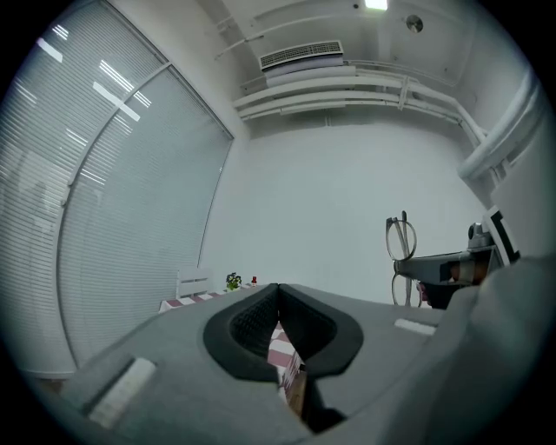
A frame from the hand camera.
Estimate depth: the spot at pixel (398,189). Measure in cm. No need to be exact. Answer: 94 cm, roughly.
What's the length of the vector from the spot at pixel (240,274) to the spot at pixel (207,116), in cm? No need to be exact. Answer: ~163 cm
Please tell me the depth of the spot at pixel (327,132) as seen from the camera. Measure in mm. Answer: The depth is 1349 mm.
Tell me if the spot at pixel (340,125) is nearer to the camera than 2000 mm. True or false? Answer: true
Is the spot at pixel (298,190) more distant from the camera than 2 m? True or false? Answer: false
